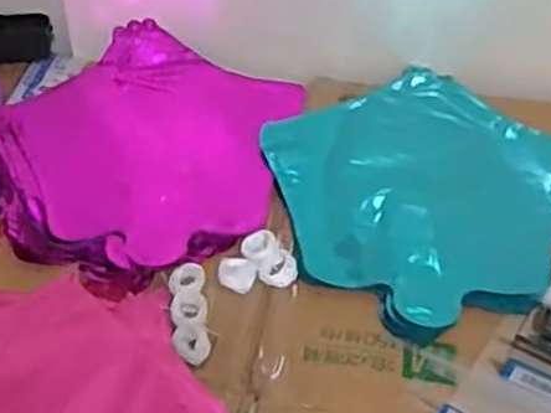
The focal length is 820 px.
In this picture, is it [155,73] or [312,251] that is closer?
[312,251]

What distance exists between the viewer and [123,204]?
62.7cm

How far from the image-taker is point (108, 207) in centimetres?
62.2

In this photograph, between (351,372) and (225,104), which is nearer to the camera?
(351,372)

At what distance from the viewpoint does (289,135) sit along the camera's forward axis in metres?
0.67

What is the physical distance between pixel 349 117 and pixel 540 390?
0.893ft

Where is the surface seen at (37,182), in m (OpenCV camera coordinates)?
(-0.190, -0.019, 0.638)

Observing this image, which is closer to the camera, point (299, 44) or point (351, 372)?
point (351, 372)

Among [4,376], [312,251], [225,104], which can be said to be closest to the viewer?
[4,376]

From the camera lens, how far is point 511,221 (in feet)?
2.06

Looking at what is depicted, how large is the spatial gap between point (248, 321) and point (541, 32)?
34.8cm

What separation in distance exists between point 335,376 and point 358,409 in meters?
0.03

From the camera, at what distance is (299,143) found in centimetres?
66.9

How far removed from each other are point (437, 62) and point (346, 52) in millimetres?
77

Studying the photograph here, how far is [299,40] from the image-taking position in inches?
28.97

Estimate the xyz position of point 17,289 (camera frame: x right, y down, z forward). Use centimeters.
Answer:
(-18.5, 5.9, 56.5)

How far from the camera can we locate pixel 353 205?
24.97 inches

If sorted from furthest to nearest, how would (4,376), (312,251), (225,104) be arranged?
(225,104) → (312,251) → (4,376)

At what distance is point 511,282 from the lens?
0.58m

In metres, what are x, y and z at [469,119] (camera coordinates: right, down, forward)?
(0.150, -0.065, 0.702)

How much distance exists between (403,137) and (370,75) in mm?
90

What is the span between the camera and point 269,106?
0.70 m

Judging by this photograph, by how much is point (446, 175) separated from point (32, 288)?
0.33m
